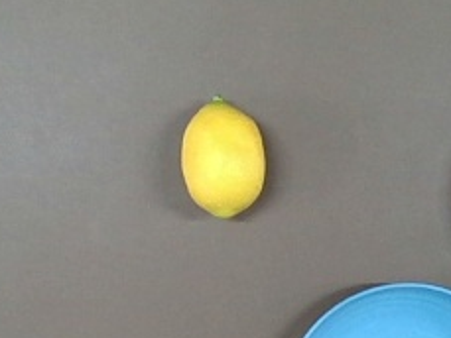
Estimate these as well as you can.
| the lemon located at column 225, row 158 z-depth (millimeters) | 557 |
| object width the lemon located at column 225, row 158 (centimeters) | 6 |
